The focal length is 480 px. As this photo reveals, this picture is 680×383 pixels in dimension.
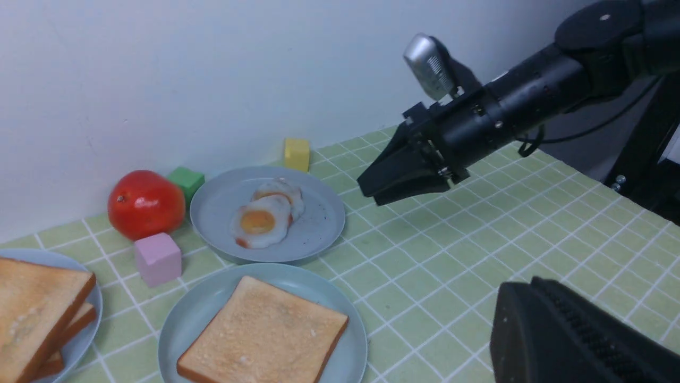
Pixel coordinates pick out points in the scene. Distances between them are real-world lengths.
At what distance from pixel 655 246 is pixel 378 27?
0.55 m

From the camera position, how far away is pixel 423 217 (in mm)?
715

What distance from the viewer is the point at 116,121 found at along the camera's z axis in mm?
555

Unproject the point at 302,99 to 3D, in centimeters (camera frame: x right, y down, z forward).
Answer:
(-6.3, -14.7, 72.3)

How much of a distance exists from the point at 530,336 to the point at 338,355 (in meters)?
0.42

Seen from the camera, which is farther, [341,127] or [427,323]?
[341,127]

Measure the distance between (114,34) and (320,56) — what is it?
0.947 ft

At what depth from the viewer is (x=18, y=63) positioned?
462mm

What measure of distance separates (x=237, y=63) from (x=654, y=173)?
0.84 metres

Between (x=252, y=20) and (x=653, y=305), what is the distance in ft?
2.08

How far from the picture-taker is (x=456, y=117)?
0.42 metres

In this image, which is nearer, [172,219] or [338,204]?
[172,219]

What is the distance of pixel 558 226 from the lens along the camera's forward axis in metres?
0.76

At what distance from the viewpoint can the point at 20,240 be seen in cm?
54.8

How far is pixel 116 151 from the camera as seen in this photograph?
0.57 meters

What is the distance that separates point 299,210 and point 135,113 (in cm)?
23.9

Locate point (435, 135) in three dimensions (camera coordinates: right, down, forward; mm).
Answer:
(79, -53, 416)

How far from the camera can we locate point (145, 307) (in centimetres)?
49.3

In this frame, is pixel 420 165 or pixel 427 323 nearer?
pixel 420 165

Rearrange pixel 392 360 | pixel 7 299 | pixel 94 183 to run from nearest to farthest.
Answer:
1. pixel 7 299
2. pixel 392 360
3. pixel 94 183

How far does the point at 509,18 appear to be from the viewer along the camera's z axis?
97.4 centimetres

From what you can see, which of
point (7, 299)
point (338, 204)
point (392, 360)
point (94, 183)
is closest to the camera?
point (7, 299)

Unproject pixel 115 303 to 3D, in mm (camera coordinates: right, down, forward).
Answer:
(-233, 108, 491)
